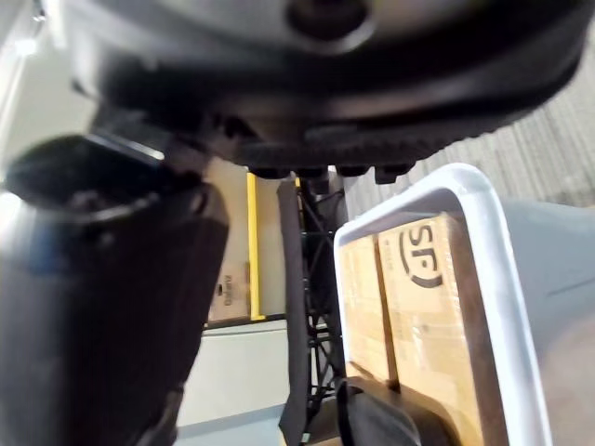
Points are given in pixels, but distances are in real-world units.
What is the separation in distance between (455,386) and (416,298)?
0.279 feet

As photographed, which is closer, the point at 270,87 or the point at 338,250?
the point at 270,87

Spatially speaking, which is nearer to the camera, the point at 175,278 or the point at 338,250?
the point at 175,278

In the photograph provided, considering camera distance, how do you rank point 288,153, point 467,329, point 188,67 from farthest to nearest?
point 467,329
point 288,153
point 188,67

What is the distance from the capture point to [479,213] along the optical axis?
0.743 feet

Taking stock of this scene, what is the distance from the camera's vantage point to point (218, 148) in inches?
2.57

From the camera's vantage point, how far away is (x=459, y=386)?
25.8 cm

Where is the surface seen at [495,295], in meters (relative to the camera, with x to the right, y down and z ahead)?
(0.157, 0.056, 0.228)

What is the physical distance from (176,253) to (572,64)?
0.289 feet

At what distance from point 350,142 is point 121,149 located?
0.05 m

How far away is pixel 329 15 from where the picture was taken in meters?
0.04

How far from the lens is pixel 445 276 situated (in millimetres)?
267

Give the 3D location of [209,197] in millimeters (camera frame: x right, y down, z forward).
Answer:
(-22, -7, 67)

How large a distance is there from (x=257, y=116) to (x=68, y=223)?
39 mm

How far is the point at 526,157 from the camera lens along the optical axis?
707 millimetres

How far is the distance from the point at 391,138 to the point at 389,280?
310 mm

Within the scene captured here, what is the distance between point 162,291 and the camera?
0.06m

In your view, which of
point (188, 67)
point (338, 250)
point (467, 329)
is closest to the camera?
point (188, 67)

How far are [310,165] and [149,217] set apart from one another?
1.57 inches

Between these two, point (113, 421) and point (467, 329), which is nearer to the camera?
point (113, 421)

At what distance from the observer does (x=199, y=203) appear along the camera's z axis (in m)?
0.07

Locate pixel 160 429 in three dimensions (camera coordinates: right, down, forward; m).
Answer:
(-0.037, 0.052, 0.072)

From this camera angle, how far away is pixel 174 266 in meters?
0.06
